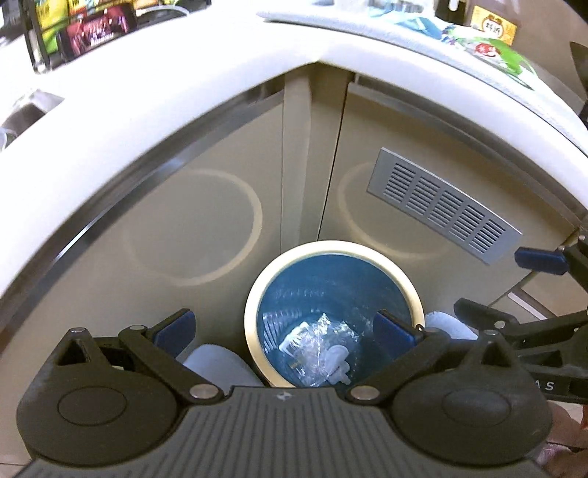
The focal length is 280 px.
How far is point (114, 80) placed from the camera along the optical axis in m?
0.170

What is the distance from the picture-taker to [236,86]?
0.197 m

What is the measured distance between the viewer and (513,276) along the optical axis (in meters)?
0.302

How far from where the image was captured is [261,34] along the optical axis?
0.744ft

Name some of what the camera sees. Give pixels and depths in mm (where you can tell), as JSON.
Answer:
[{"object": "bin", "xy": [254, 294]}, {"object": "grey vent", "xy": [443, 204], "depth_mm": 317}, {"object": "white desk", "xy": [121, 114], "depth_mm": 130}]

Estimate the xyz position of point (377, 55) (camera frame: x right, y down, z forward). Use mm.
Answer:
(93, -194, 221)

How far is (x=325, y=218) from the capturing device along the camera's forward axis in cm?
49.3

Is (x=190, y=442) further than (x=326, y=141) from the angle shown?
No

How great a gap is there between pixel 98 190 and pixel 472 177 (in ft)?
1.194

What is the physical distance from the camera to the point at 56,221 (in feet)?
0.397

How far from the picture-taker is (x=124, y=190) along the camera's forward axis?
0.170m

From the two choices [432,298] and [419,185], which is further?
[432,298]

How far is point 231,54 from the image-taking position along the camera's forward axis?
0.595ft

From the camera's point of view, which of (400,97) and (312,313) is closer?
(400,97)

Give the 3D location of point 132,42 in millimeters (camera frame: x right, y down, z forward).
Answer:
(-226, -296, 269)

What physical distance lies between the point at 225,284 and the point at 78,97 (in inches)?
12.09

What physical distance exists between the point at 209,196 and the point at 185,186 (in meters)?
0.037

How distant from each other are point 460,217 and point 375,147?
0.147 metres
